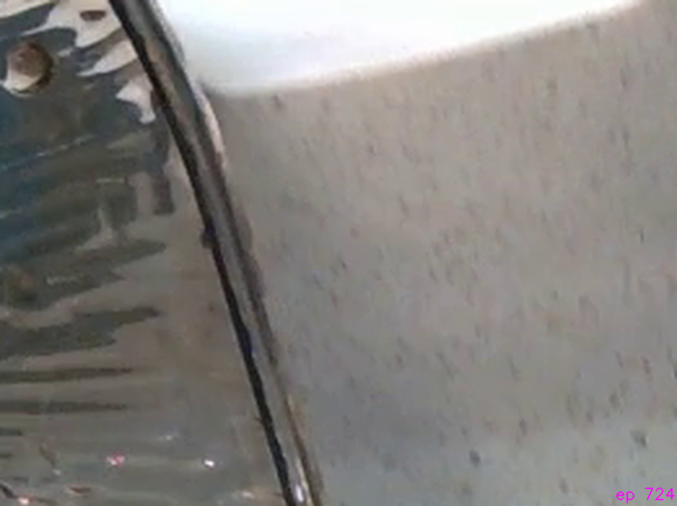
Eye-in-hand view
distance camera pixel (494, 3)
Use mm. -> 301
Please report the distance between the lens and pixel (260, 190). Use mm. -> 364
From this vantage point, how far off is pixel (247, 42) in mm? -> 317
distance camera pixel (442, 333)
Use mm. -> 330
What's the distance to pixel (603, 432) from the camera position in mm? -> 307
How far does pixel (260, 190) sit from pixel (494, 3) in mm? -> 110
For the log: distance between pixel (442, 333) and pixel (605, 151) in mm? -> 78
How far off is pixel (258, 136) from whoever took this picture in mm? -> 368
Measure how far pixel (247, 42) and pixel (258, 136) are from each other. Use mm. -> 56
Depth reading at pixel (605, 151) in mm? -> 321
